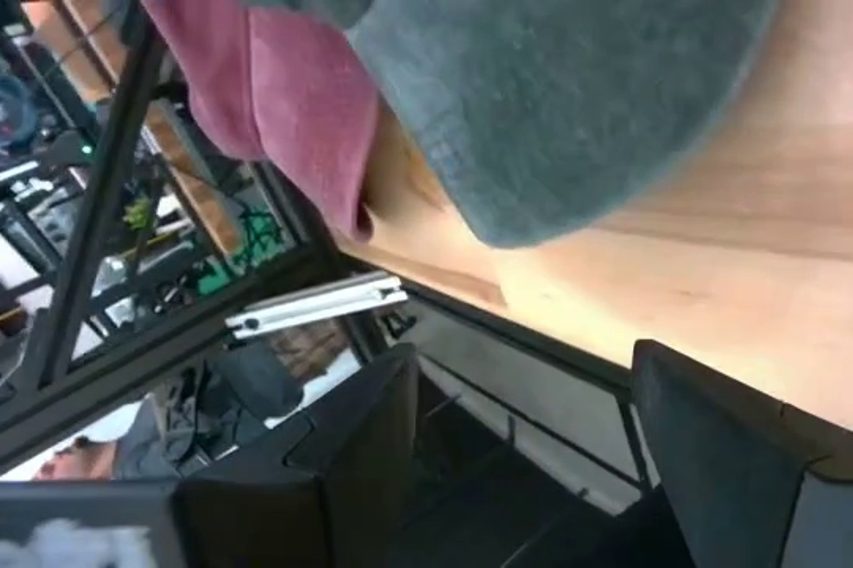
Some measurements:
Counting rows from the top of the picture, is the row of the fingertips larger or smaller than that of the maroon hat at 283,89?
larger

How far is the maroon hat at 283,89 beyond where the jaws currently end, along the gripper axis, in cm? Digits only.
14.9

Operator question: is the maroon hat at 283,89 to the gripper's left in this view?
yes

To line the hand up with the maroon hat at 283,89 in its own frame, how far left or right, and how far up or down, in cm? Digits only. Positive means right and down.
-10.2, -5.6

